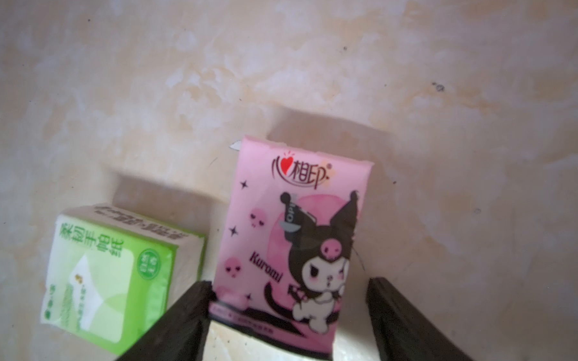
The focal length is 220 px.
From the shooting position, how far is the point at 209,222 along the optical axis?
0.12m

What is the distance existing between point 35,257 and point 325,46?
231 millimetres

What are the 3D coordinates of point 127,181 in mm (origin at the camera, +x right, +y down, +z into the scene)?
(-101, 0, 134)

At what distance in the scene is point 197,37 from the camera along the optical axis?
0.12m

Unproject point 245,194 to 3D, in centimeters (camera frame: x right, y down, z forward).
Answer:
(-1.7, 0.5, 8.5)

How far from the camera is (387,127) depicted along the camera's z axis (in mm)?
100

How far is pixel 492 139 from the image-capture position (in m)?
0.09

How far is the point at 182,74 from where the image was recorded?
0.13 metres

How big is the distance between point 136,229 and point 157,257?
0.072 ft

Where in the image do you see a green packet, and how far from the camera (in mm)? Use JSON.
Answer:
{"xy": [110, 278], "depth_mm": 100}

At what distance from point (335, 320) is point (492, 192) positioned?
80mm

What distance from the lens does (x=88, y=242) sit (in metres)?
0.10

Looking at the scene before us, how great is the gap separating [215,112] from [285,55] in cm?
4.8

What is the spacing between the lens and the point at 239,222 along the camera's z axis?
85 mm

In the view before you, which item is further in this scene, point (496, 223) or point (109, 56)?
point (109, 56)

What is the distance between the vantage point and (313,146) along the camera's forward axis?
108mm

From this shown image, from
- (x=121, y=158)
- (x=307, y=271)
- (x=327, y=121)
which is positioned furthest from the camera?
(x=121, y=158)

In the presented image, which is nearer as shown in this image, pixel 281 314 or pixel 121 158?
pixel 281 314
